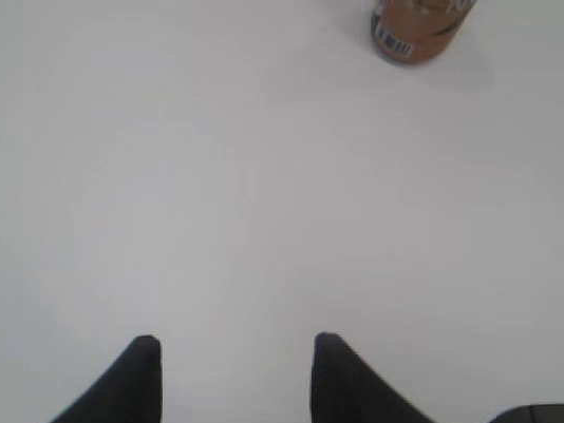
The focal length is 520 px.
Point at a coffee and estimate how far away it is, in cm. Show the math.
Location: (413, 30)
Endpoints: (371, 32), (456, 32)
Apparent span = 456 − 371 = 85 px
Real span ≈ 5.7 cm
Depth = focal length × real span ÷ apparent span = 520 × 5.7 ÷ 85 = 34.9 cm
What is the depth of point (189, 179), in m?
0.34
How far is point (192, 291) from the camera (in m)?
0.32
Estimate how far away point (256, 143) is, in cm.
35.0
